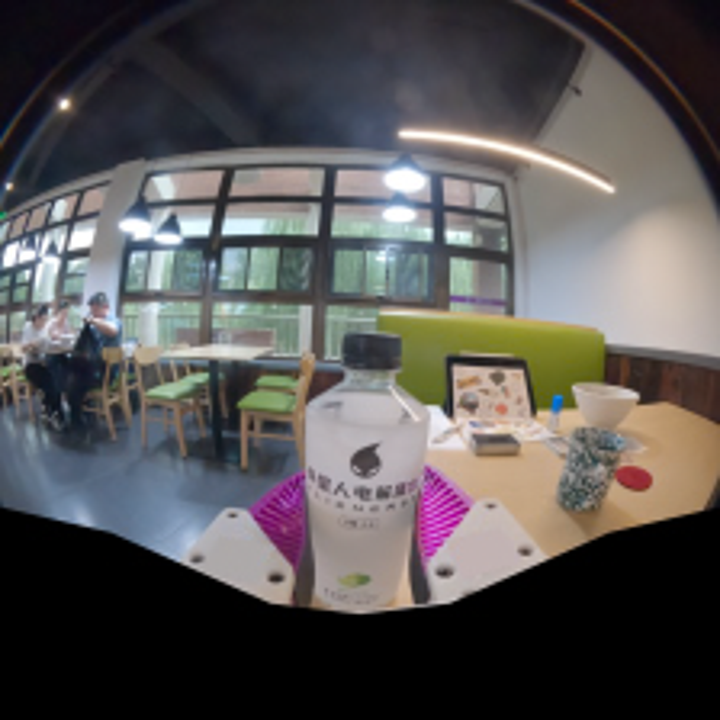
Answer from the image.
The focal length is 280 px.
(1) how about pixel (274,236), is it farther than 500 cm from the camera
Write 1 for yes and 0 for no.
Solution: 0
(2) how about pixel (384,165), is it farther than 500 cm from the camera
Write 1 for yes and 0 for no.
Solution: 0
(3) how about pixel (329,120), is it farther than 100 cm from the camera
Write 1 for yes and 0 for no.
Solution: 1
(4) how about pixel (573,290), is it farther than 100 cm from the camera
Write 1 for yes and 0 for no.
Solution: 1
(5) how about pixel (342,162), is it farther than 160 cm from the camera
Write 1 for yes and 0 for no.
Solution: 1
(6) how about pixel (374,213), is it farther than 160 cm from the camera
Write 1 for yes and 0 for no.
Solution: 1
